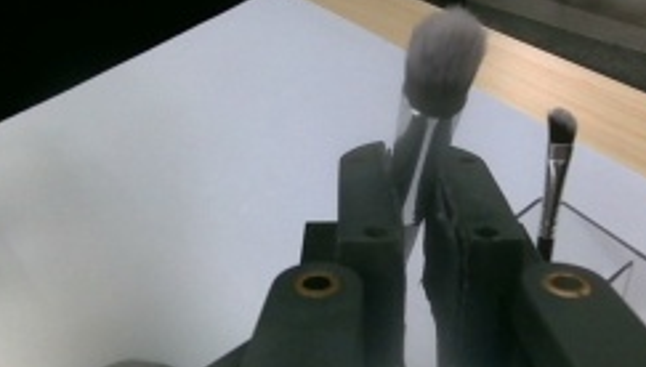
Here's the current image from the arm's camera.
Let me know the depth of the surface at (639, 62). A rough figure will do.
Answer: 148 cm
quick q: the surface at (134, 296) under 20 cm from the cam? (Y/N)
Answer: N
Compared with the surface at (1, 219), is the surface at (134, 277) farther from the camera? (Y/N)
Answer: N
I'd like to know which is nearer the camera: the surface at (184, 323) or the surface at (240, 214).
Answer: The surface at (184, 323)
Say the depth of the surface at (219, 1). A rough figure will do.
Answer: 97 cm
